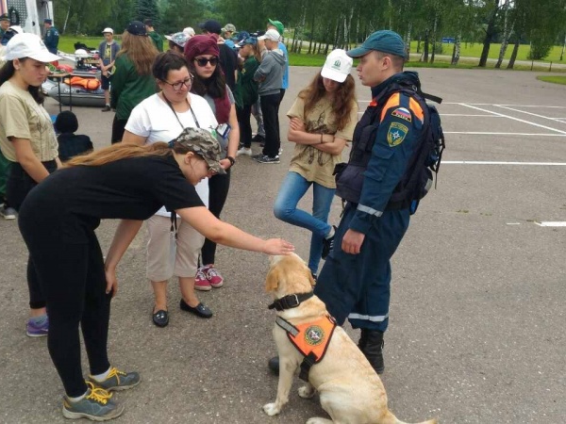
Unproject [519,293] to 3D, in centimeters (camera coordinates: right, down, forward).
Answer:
(205, 71, 467)

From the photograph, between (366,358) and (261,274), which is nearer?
(366,358)

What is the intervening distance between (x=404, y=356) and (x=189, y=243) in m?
1.69

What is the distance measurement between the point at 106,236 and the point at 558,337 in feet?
13.9

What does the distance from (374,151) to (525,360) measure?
76.1 inches

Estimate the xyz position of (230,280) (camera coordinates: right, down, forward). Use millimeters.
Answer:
(-460, 600, 4648)

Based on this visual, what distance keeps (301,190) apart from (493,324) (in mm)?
1818

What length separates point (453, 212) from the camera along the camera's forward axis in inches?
269

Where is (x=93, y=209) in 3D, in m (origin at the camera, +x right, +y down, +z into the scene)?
(-0.88, -0.01, 2.44)

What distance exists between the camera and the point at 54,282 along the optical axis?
2513 millimetres

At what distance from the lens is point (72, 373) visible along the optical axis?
8.99 ft

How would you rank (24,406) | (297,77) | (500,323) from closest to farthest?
(24,406)
(500,323)
(297,77)

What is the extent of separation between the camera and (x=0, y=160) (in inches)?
232

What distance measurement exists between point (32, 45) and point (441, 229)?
4611 mm

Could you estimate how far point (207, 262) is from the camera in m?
4.54

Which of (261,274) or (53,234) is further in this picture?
(261,274)

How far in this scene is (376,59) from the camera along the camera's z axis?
3.07 m

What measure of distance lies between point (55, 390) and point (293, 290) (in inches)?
60.2

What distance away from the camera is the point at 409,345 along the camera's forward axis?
3.79m

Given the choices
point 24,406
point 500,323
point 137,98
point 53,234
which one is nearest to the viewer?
point 53,234

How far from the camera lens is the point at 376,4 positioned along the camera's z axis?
4578cm

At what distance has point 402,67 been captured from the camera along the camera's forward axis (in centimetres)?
319
